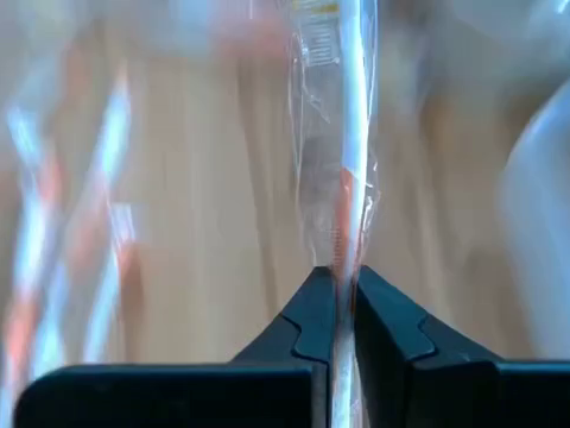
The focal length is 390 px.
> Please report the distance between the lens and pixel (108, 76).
Pixel (108, 76) sits about 23.7 centimetres away.
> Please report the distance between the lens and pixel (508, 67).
Pixel (508, 67) sits about 19.7 centimetres away.
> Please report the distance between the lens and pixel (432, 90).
Pixel (432, 90) sits about 20.5 centimetres away.
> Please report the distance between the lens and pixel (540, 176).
Pixel (540, 176) sits about 18.8 centimetres away.
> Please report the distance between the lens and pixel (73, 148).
Pixel (73, 148) sits about 23.2 centimetres away.
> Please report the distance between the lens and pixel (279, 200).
Pixel (279, 200) sits about 20.9 centimetres away.
